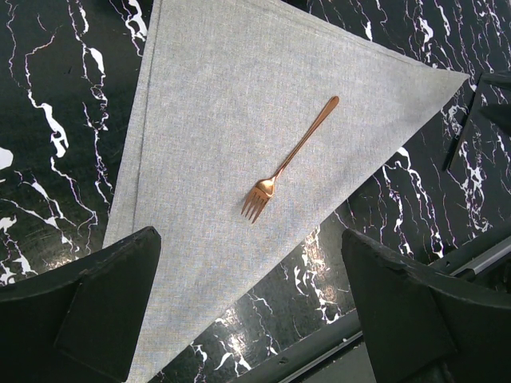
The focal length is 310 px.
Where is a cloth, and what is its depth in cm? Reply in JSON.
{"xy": [240, 73], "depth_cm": 36.6}
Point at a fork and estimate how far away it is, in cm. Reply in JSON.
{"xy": [263, 191], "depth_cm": 36.2}
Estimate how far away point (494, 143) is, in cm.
54.3
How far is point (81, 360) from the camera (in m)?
0.087
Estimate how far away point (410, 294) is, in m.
0.087
